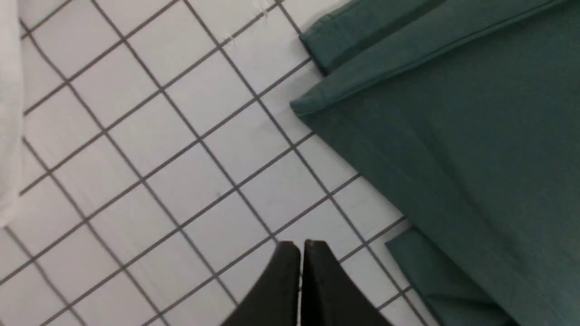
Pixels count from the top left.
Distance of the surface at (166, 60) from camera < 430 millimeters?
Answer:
Yes.
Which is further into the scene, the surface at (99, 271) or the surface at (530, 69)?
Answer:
The surface at (99, 271).
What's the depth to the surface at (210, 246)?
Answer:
275 millimeters.
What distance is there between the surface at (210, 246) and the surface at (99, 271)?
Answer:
78 millimeters.
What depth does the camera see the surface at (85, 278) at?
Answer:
279 millimeters.
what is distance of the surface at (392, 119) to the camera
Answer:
257 millimeters.
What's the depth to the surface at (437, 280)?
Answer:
258 millimeters.
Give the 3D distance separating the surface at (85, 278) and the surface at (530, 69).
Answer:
311 millimeters.
